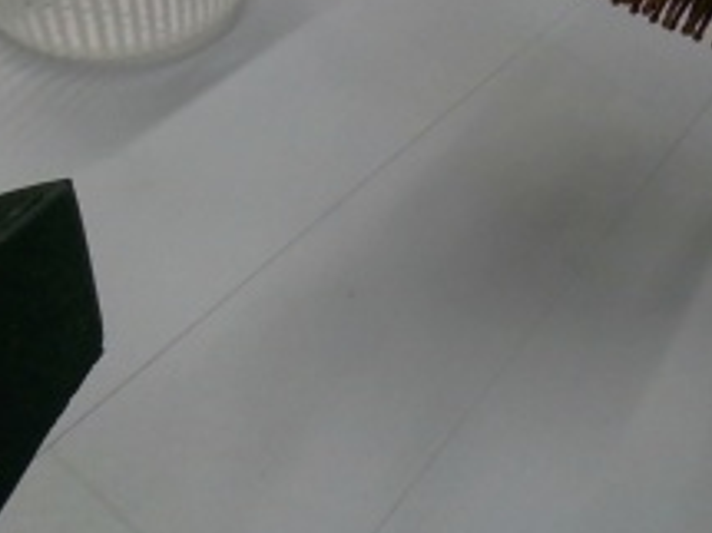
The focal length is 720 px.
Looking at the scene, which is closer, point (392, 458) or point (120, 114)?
point (392, 458)

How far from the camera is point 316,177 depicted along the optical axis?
30.1 centimetres

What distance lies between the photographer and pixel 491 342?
0.269 metres

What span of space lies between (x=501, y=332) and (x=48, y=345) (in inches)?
8.32

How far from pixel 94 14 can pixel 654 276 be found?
0.831 feet

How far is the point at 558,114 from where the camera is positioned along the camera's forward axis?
34.7cm

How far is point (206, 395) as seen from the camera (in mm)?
241

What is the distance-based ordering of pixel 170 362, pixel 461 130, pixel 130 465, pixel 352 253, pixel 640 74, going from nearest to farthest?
pixel 130 465
pixel 170 362
pixel 352 253
pixel 461 130
pixel 640 74

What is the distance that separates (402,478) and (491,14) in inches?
10.23

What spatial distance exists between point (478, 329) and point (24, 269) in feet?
0.694

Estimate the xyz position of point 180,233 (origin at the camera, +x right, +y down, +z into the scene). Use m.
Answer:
(-0.065, -0.012, 0.276)

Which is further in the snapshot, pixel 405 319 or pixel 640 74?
pixel 640 74

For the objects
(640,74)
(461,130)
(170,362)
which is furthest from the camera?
(640,74)

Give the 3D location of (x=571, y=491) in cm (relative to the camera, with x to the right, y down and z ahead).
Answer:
(7.4, 7.7, 23.9)

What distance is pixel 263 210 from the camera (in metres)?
0.288

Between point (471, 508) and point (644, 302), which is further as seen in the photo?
point (644, 302)

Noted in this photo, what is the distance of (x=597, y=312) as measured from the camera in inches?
11.15

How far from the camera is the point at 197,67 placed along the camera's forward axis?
1.070 feet

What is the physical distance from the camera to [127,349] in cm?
24.7

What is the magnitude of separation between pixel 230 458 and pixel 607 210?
0.640 ft

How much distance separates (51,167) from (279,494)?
15.5 centimetres

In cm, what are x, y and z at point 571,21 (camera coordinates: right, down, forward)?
(12.0, -13.6, 39.2)

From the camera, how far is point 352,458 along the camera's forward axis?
0.775 feet
